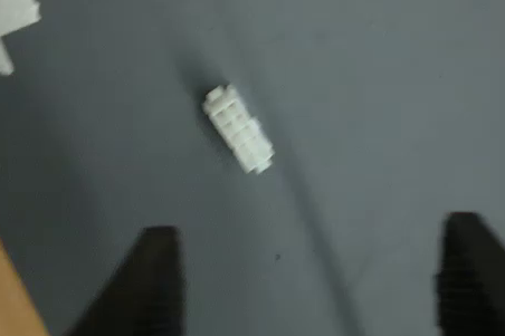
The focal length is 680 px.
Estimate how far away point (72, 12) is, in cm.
22.4
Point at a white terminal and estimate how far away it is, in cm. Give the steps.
Position in the image: (237, 128)
Edge pixels: (212, 89), (266, 168)
Apparent size = √((266 - 212)² + (168 - 89)²) = 96 px
Real size ≈ 3.2 cm
Depth = focal length × real size / apparent size = 680 × 3.2 / 96 = 22.7 cm
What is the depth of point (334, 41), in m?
0.237
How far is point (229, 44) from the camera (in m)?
0.232
